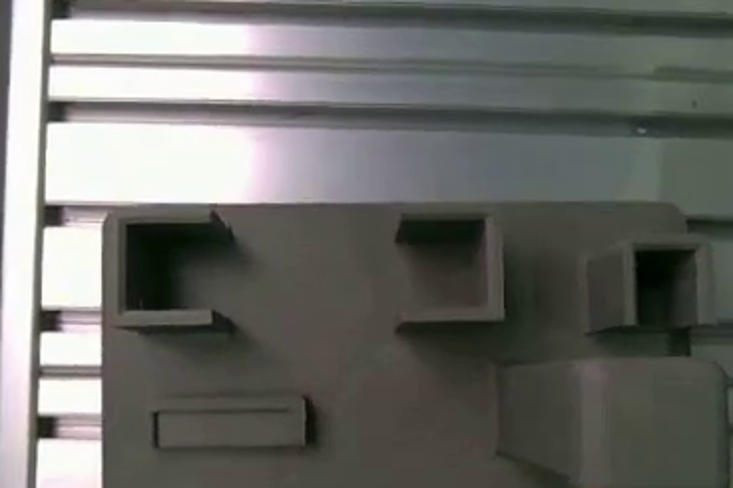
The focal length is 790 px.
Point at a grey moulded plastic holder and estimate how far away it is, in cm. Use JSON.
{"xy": [150, 245], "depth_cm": 27.9}
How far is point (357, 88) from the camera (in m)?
0.30
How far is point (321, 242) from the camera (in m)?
0.29
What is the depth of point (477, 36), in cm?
30.0
